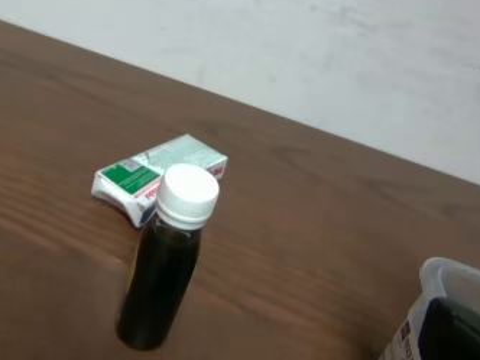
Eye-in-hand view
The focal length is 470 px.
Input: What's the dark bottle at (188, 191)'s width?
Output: The dark bottle at (188, 191): about 32 mm.
